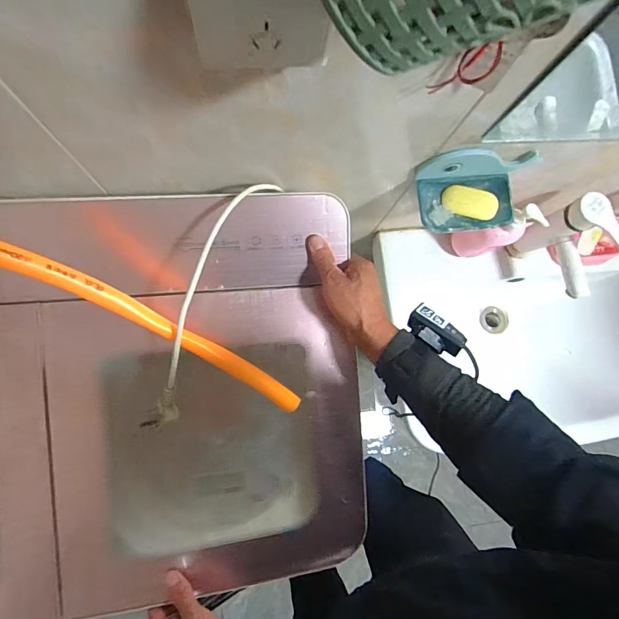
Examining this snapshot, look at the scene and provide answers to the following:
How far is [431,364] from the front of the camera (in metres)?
0.432

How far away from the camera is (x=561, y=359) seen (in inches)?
35.92

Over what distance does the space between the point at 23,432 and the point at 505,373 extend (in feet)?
3.365

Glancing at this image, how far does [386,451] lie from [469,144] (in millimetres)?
1288

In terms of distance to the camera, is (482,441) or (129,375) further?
(129,375)

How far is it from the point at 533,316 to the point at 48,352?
3.258 ft

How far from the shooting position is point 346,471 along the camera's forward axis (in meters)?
0.526

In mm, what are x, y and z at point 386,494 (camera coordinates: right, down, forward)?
(163, 389, 825)

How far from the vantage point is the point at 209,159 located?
0.438 meters

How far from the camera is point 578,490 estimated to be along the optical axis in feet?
0.995

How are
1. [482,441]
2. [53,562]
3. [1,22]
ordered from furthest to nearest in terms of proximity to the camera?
[53,562] → [482,441] → [1,22]

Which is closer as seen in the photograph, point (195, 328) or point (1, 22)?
point (1, 22)

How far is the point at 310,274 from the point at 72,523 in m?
0.429

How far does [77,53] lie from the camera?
0.281m

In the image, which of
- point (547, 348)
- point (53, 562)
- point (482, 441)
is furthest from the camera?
point (547, 348)

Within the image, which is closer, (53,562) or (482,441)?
(482,441)

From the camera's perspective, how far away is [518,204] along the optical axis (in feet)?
2.110

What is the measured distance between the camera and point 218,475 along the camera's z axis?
1.778ft

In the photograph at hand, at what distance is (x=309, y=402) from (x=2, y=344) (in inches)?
14.78

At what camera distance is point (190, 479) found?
1.757 feet

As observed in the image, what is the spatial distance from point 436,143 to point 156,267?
0.376 meters

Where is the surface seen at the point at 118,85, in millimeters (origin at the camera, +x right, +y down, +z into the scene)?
(-153, -180, 315)

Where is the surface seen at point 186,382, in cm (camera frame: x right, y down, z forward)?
(-16.8, 10.0, 53.6)
